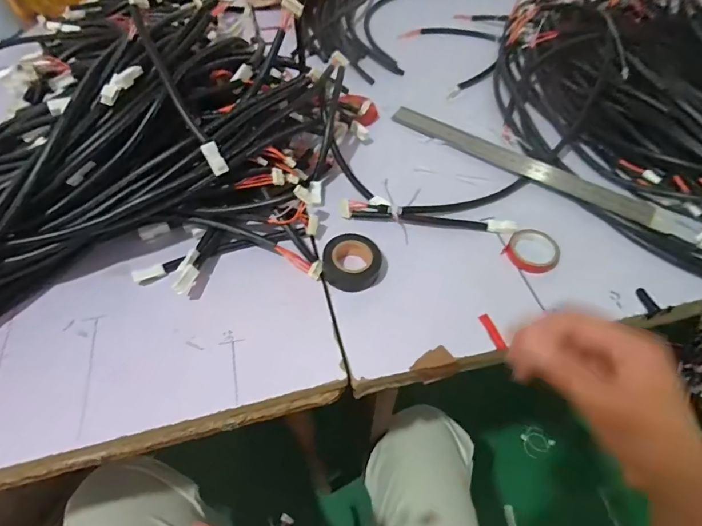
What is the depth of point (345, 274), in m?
0.381
